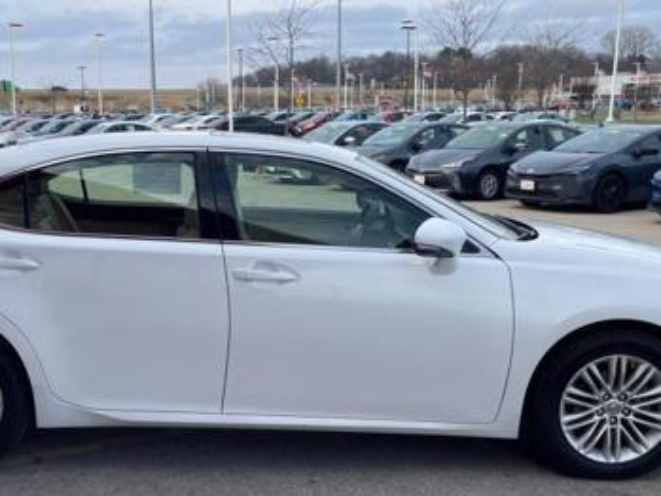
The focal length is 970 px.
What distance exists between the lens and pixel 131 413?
14.5ft

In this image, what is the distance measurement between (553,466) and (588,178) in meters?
12.7

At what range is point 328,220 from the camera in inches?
180

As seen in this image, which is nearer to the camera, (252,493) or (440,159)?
(252,493)

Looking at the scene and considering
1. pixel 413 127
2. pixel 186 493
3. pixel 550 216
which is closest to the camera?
pixel 186 493

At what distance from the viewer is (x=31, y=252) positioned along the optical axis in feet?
14.2

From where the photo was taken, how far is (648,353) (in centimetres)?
466

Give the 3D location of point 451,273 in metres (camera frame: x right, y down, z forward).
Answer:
(0.55, 0.12, 4.49)

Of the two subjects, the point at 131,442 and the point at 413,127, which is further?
the point at 413,127

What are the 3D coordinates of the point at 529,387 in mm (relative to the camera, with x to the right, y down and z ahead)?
(929, 656, 4638)

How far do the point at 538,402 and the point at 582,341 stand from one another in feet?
1.13

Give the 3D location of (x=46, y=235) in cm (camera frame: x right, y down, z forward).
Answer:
(-131, -6, 441)

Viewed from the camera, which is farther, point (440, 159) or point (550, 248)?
point (440, 159)

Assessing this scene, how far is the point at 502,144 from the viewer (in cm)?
1953

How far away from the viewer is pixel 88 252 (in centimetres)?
435

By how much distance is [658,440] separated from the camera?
186 inches

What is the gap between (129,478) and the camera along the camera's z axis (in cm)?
454

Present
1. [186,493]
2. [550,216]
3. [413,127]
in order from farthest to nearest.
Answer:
[413,127]
[550,216]
[186,493]

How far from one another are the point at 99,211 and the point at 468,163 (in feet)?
49.8

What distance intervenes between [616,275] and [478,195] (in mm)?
14901

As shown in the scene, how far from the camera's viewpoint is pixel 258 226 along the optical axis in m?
4.50

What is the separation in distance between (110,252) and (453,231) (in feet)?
5.06

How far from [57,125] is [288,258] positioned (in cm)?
4298
